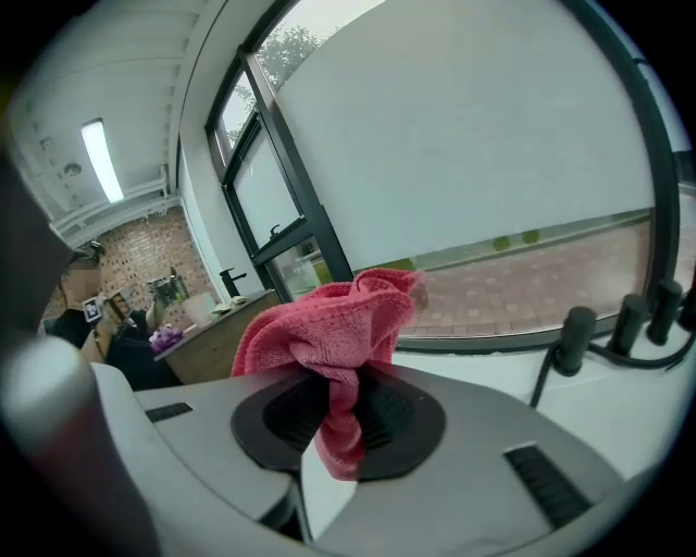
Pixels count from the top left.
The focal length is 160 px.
(1) Check whether the distance from the camera to the cloth @ x=327, y=332 is below 2.1 inches.
Solution: No.
(2) Check whether the distance from the camera to the spot at x=300, y=134 is below 20 inches.
Solution: No.
(3) Check whether the distance from the camera to the spot at x=422, y=209 is below 12 inches.
Solution: No.
(4) Check whether the distance from the camera to the spot at x=234, y=249 is below 84 inches.
Solution: Yes.
(5) Check whether the distance from the camera to the spot at x=220, y=181 is below 20 inches.
Solution: No.
